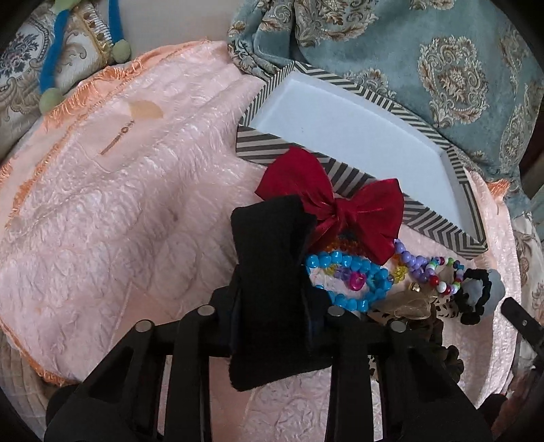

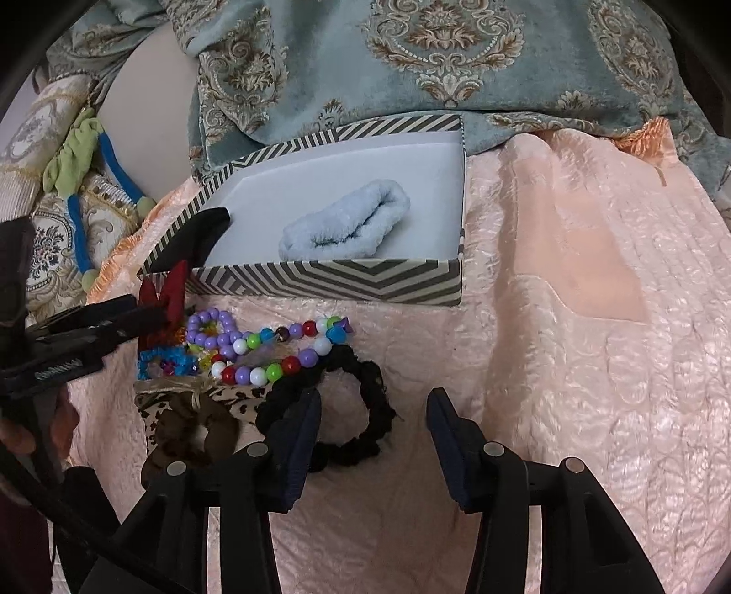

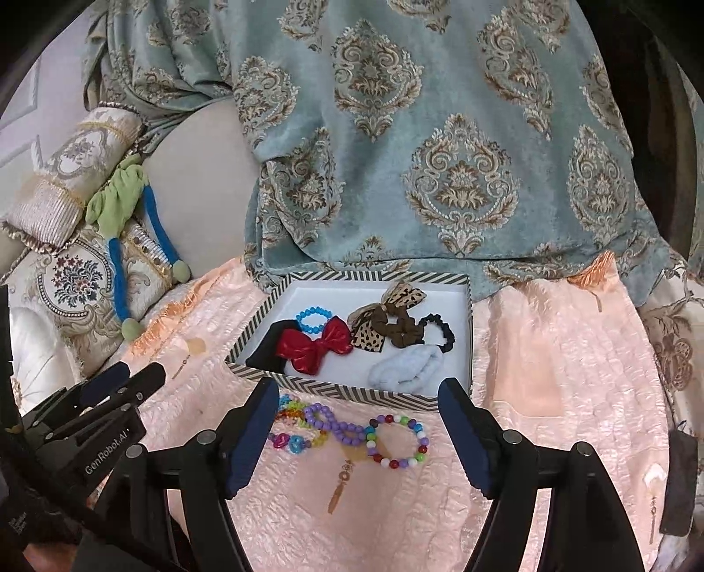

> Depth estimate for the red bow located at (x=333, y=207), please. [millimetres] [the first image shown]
around 139 millimeters
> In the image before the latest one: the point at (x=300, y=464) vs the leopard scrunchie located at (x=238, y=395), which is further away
the leopard scrunchie located at (x=238, y=395)
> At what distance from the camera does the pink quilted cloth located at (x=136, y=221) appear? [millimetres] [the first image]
around 114 millimeters
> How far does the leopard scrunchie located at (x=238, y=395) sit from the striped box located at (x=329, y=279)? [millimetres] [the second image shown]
around 81 millimeters
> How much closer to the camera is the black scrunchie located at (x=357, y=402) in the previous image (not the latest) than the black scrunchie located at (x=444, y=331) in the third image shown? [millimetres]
232 millimeters
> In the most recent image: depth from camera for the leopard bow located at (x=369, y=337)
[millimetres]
around 392 millimeters
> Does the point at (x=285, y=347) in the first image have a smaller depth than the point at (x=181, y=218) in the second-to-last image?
yes
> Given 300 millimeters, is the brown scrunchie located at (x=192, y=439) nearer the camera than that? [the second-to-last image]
yes
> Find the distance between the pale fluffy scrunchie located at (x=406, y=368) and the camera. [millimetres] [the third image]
around 290 millimeters
